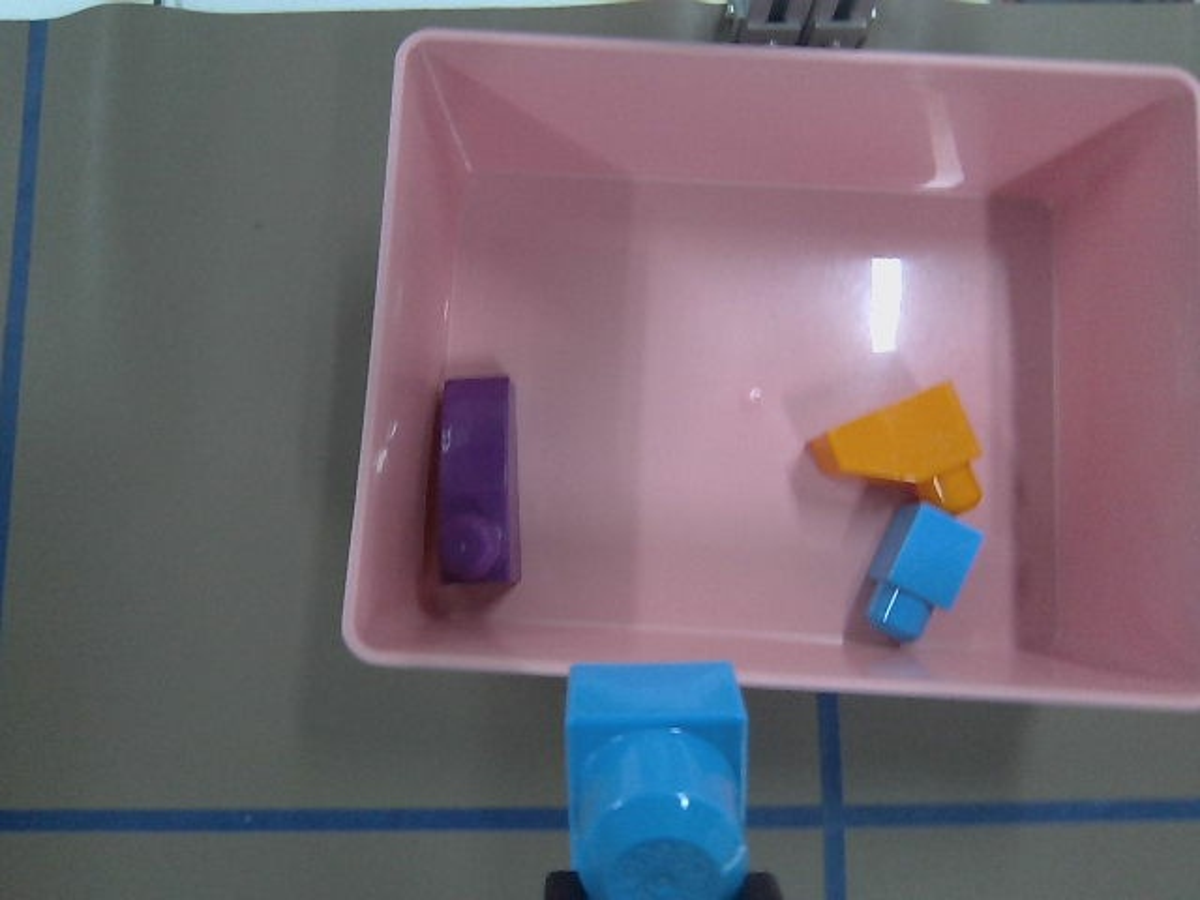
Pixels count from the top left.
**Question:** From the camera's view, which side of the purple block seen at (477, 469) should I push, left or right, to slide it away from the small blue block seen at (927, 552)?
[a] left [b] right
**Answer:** b

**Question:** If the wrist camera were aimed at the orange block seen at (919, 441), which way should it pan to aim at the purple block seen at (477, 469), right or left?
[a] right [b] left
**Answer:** b

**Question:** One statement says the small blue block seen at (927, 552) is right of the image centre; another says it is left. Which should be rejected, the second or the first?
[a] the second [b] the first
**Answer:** a

